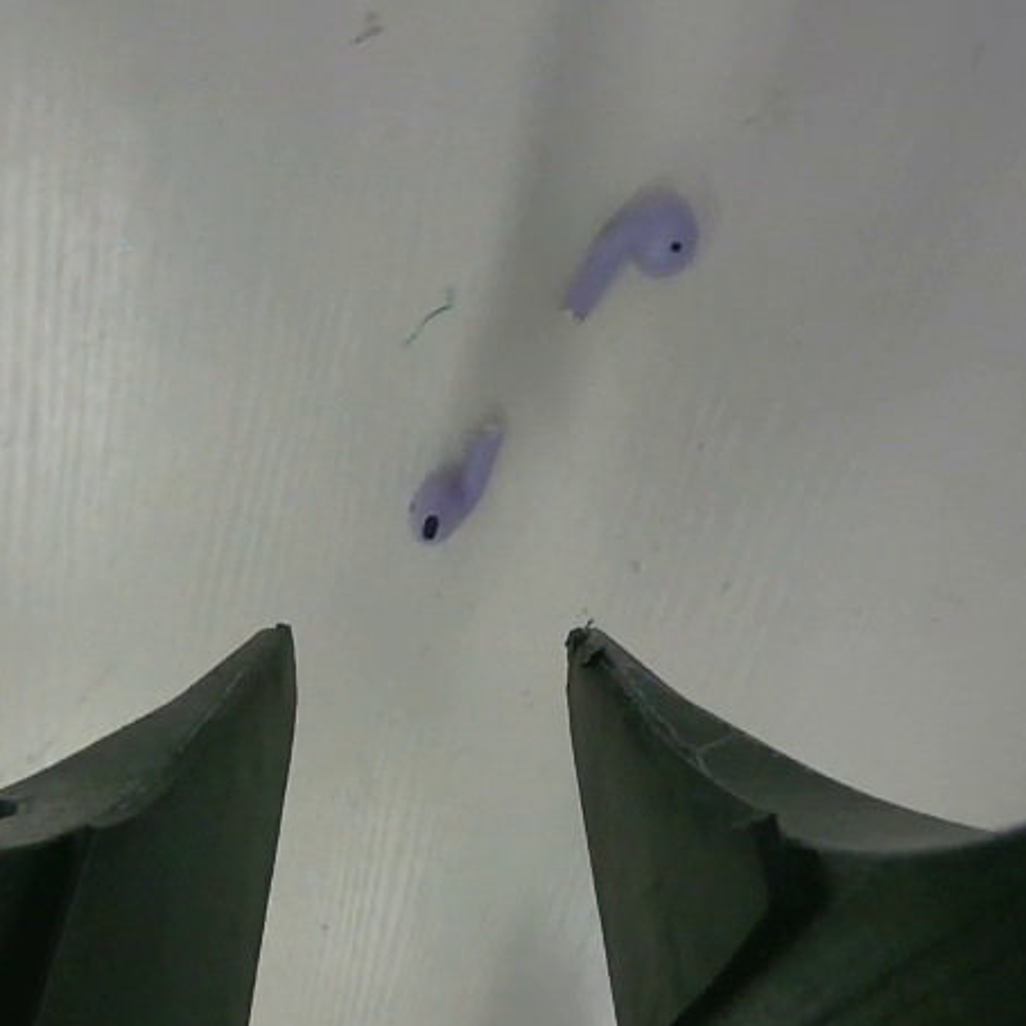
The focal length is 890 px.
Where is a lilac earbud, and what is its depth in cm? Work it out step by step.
Position in the image: (651, 231)
Endpoints: (575, 315), (687, 203)
Apparent size = √((687 - 575)² + (315 - 203)²) = 158 px
Actual size ≈ 3.3 cm
Depth = focal length · actual size / apparent size = 890 · 3.3 / 158 = 18.6 cm
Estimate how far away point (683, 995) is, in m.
0.079
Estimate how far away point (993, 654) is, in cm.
25.0
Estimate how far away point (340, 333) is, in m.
0.202
